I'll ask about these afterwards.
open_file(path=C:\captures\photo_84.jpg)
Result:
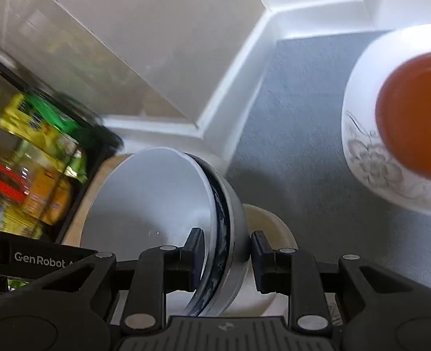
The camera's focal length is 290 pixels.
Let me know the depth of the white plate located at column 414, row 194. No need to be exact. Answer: 188mm, roughly.
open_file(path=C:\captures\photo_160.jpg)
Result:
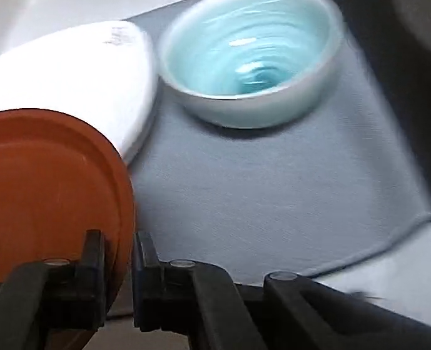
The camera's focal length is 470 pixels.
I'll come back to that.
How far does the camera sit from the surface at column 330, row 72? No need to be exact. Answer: The depth is 271mm.
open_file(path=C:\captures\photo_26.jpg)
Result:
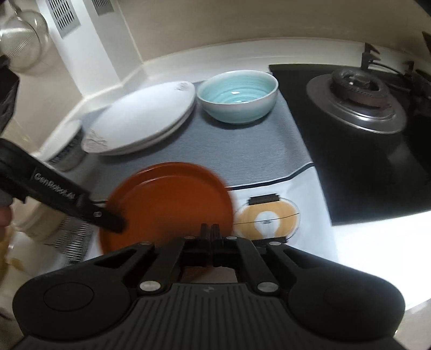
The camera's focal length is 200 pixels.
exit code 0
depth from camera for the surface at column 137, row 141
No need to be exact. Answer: The surface at column 137, row 141 sits about 255mm away.
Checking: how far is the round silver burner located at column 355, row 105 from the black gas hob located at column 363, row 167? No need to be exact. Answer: Estimated: 123mm.
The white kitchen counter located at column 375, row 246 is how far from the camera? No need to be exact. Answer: I'd estimate 141mm.
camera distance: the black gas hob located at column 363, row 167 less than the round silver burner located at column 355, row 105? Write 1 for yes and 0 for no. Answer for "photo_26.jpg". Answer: 1
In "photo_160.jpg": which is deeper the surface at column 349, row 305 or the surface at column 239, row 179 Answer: Looks like the surface at column 239, row 179.
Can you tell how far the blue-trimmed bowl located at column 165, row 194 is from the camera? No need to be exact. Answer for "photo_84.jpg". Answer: 189mm from the camera.
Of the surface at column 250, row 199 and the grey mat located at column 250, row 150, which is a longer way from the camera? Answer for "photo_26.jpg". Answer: The grey mat located at column 250, row 150 is further.
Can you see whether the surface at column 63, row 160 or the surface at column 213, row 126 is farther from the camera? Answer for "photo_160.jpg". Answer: Probably the surface at column 213, row 126.
